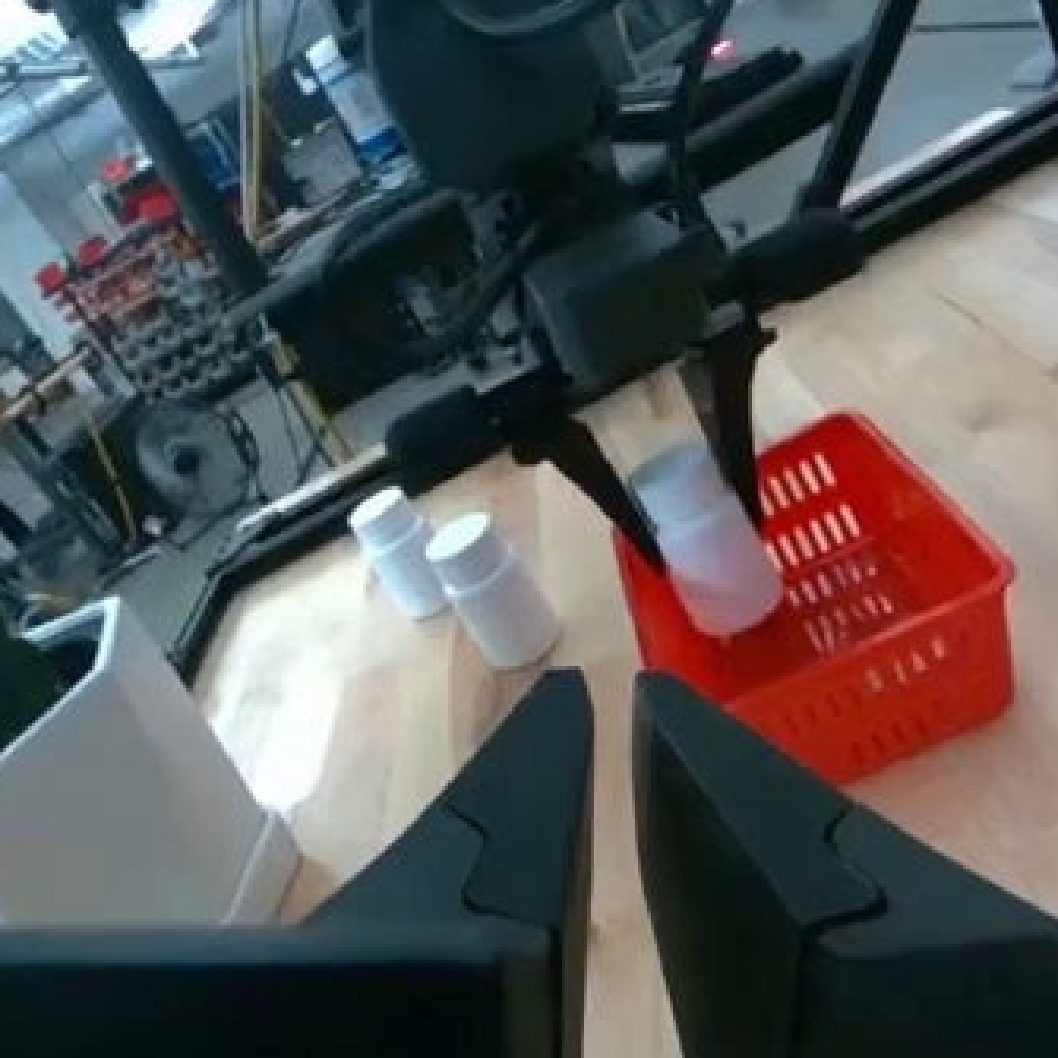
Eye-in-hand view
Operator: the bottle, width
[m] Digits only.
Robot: 0.036
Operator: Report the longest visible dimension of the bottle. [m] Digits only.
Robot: 0.078
